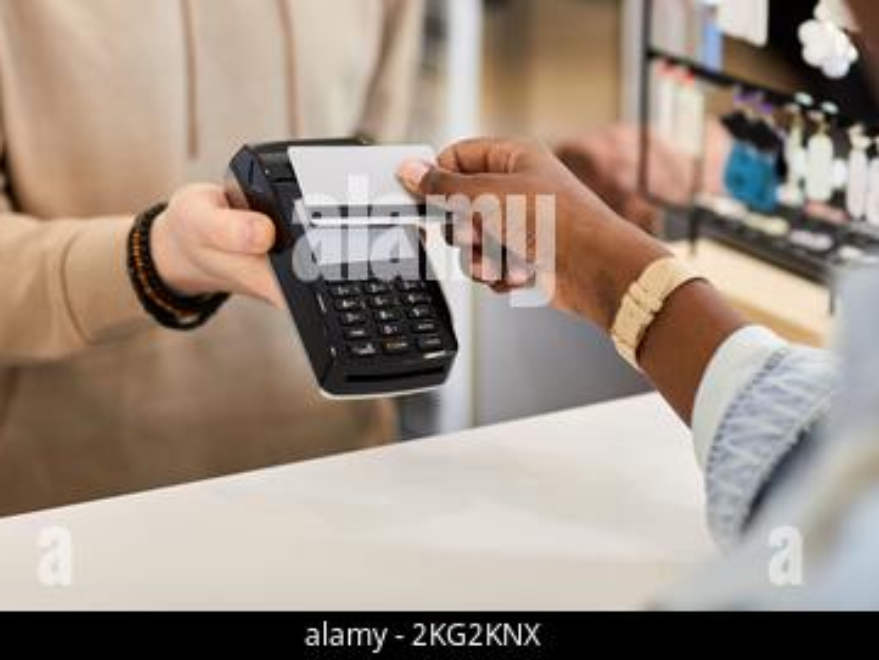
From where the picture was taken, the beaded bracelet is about 1.69 m away.
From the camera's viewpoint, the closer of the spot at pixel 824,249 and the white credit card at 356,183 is the white credit card at 356,183.
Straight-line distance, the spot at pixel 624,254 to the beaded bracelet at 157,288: 0.34 m.
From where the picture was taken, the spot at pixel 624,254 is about 1.50 m away.
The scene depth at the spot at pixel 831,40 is 1.74 m.
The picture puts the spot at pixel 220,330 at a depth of 1.90 m.
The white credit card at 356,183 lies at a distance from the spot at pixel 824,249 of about 0.42 m.
